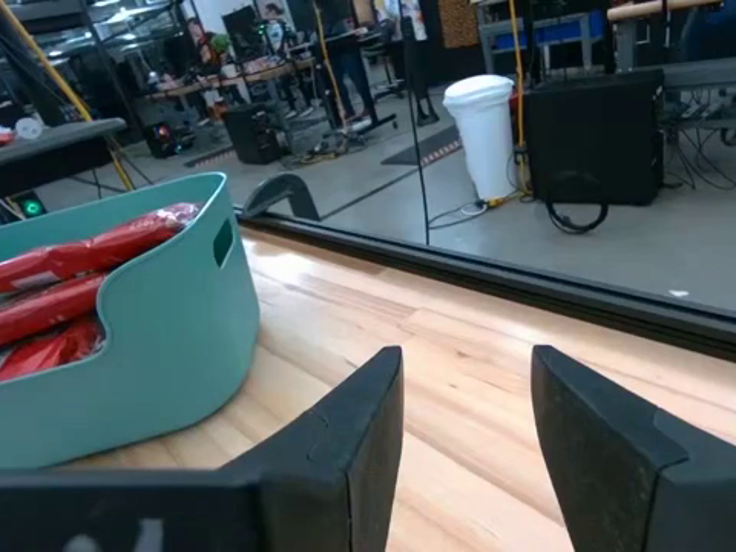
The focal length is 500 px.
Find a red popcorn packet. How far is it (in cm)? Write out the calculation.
Pixel: (22, 316)
Edge pixels: (14, 300), (28, 336)
Size in pixels = √((28 - 14)² + (336 - 300)²) = 39 px
Real size ≈ 2.4 cm
Depth = focal length × real size / size in pixels = 500 × 2.4 / 39 = 30.8 cm
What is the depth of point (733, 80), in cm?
200.9
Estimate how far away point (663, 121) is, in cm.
222.3
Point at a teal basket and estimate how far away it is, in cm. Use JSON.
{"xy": [164, 373], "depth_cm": 28.5}
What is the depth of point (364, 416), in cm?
7.1
